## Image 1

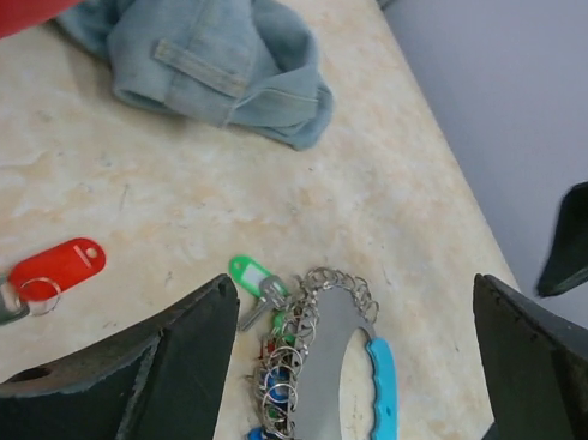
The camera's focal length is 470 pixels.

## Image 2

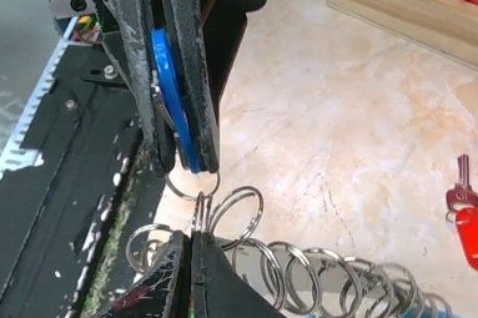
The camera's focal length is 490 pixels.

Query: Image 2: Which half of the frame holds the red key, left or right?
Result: right
